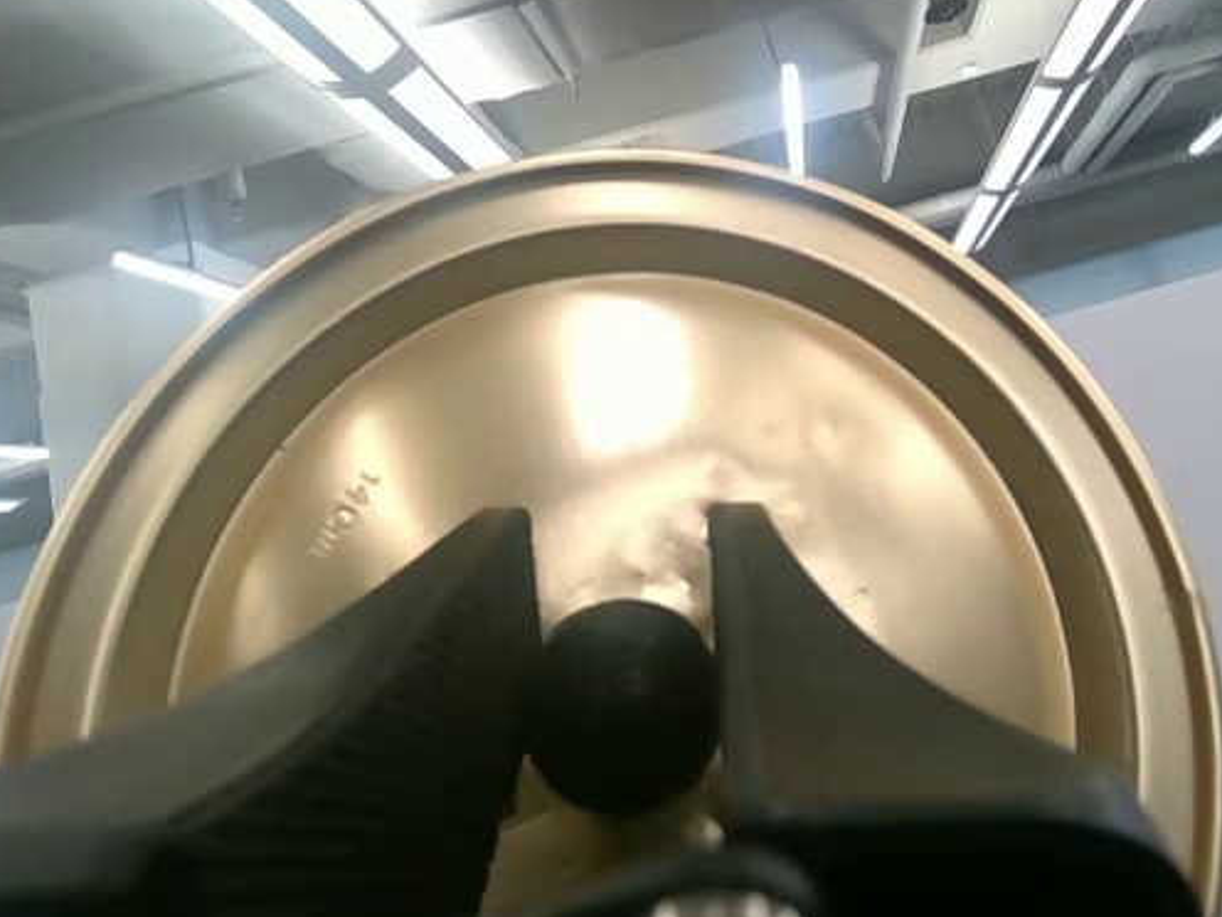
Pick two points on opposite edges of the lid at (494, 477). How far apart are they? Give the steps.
Real span ≈ 15.4 cm
Edges: (115, 432), (1184, 560)
Span in the image = √((1184 − 115)² + (560 − 432)²) = 1077 px
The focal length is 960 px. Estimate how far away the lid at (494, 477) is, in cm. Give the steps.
Distance = focal length × real span / span in the image = 960 × 15.4 / 1077 = 13.7 cm
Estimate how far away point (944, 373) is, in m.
0.149
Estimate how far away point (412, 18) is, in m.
2.217
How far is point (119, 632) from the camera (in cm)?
12.8
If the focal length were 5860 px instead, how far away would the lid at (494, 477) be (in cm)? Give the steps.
Distance = focal length × real span / span in the image = 5860 × 15.4 / 1077 = 83.8 cm
